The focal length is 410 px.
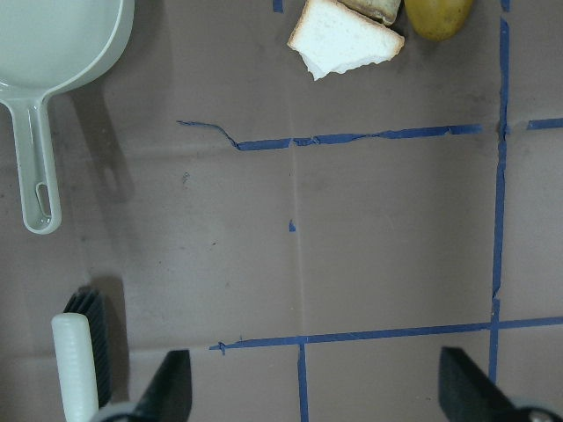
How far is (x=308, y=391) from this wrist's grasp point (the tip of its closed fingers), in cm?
39.5

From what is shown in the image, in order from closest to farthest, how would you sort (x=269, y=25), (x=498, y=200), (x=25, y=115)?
(x=25, y=115), (x=269, y=25), (x=498, y=200)

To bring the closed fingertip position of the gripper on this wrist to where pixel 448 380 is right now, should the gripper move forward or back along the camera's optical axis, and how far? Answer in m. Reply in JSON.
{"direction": "back", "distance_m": 0.022}

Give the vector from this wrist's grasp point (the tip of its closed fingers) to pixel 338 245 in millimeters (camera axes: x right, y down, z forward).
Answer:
(52, -17, 317)

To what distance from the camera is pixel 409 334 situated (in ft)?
1.644

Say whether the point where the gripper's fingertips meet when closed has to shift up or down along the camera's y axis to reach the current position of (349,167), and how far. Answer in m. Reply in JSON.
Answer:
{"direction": "up", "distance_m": 0.107}

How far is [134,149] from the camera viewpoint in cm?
45.3

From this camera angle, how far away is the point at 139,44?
43.1cm

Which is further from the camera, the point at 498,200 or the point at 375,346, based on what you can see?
the point at 375,346

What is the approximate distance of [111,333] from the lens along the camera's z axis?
0.498 meters

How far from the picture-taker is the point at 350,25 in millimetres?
411

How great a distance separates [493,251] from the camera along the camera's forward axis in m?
0.481

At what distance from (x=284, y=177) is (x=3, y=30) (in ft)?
1.093

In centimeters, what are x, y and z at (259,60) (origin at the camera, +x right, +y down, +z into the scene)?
(-2.5, -16.1, 43.5)

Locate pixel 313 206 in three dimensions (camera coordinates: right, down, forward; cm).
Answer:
(3.5, -0.6, 46.8)

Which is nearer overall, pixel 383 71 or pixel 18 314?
pixel 383 71

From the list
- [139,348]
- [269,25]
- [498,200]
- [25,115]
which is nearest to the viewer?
[25,115]

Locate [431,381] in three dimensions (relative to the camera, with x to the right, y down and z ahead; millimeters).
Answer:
(186, 214, 513)

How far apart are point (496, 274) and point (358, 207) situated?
0.186 meters

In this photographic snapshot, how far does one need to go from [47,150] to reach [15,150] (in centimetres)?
11.0

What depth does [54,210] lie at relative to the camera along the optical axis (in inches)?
14.71

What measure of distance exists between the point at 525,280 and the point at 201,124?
42.1 centimetres

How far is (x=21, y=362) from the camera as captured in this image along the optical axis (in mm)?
506

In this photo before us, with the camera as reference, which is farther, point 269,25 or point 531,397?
point 531,397

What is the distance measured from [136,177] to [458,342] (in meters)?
0.432

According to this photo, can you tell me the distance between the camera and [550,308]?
0.495 m

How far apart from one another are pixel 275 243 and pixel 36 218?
24.3cm
